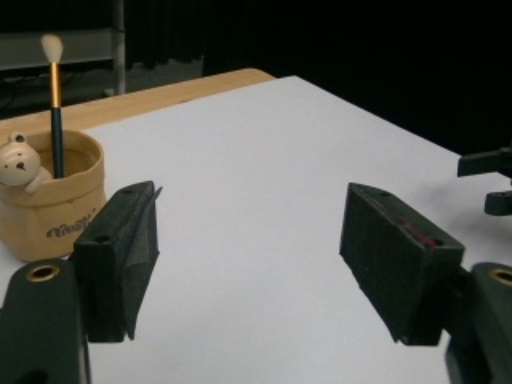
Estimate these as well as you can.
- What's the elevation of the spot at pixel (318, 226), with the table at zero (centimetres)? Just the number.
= 0
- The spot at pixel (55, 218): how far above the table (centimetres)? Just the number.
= 5
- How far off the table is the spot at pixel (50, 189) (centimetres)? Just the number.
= 7
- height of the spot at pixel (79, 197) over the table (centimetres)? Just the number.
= 6
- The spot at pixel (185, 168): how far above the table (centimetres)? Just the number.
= 0
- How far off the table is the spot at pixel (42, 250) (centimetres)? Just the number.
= 2
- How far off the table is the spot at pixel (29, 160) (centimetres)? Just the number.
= 10
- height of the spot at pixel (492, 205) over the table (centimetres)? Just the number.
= 6
